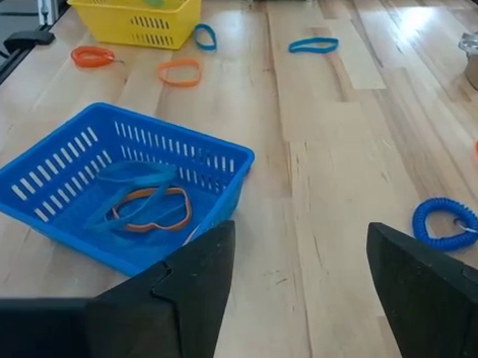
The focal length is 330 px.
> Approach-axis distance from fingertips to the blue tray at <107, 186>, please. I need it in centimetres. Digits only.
16.5
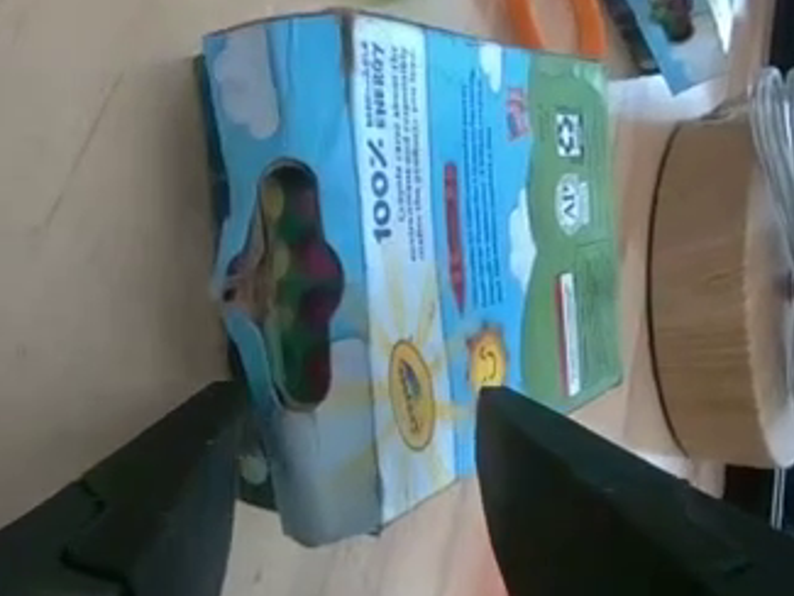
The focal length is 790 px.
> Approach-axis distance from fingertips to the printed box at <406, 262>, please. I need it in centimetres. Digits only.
1.1
